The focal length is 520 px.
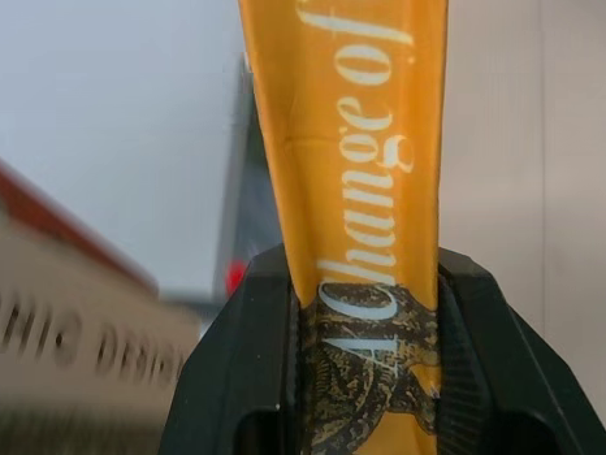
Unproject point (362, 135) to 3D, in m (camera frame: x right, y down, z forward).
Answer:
(0.008, -0.012, 0.066)

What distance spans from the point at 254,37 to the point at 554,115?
14.87 inches

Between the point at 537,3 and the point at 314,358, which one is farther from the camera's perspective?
the point at 537,3

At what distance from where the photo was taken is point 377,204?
0.225 feet

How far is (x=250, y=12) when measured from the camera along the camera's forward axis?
62mm

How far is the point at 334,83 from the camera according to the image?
6.4 cm

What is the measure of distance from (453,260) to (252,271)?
31 mm

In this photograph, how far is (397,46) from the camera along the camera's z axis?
63 mm

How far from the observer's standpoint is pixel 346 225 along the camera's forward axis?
0.07 metres

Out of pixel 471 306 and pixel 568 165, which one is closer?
pixel 471 306

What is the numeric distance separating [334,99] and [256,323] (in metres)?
0.03

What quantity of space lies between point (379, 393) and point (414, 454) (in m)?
0.01

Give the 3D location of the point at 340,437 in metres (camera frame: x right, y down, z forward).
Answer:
(0.006, 0.031, 0.077)

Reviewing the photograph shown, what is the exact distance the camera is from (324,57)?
0.208 feet

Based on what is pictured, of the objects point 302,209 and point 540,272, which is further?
point 540,272

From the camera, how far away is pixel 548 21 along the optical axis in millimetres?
395

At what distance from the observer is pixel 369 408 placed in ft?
0.25

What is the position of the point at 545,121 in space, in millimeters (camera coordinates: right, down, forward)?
(184, -81, 387)

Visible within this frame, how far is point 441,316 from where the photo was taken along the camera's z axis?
73mm
